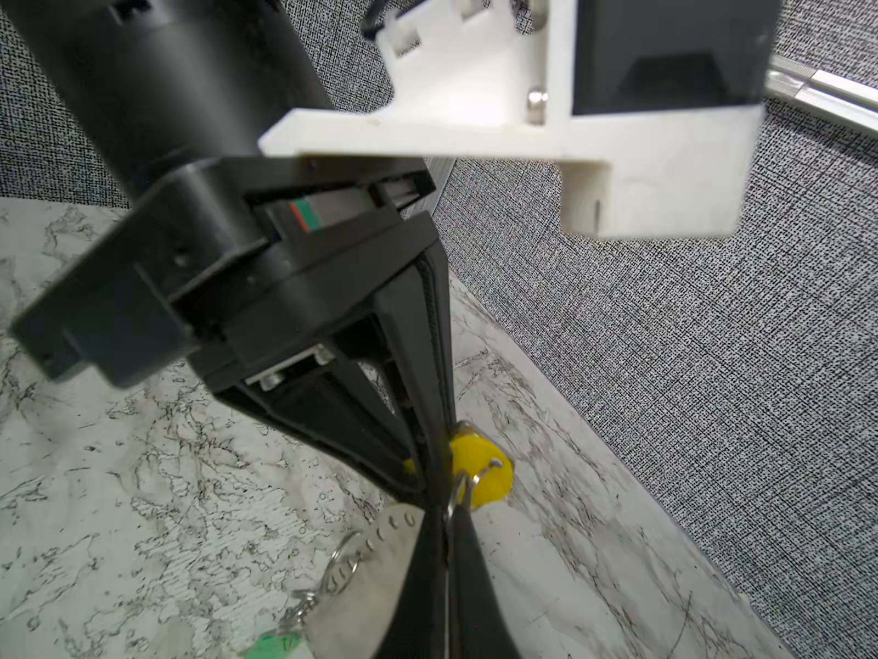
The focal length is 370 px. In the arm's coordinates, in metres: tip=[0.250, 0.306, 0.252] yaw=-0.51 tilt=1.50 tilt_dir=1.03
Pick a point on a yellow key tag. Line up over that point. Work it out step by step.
Yellow key tag: at (474, 449)
Where the gripper would land: below the picture
Error right in the picture: about 0.009 m
Error up in the picture: about 0.025 m
Picture right, in the arm's axes = (cos(yaw), sin(yaw)) = (cos(-0.51), sin(-0.51)) = (0.873, -0.488)
Picture up, in the arm's axes = (-sin(yaw), cos(yaw)) = (0.488, 0.873)
Move = error right * picture right + error up * picture up = 0.009 * (0.873, -0.488) + 0.025 * (0.488, 0.873) = (0.020, 0.017) m
New position = tip + move = (0.250, 0.306) + (0.020, 0.017) = (0.270, 0.323) m
Length of the move = sqrt(0.020^2 + 0.017^2) = 0.026 m
Lined up already (within 0.02 m)? 0.026 >= 0.02, so no
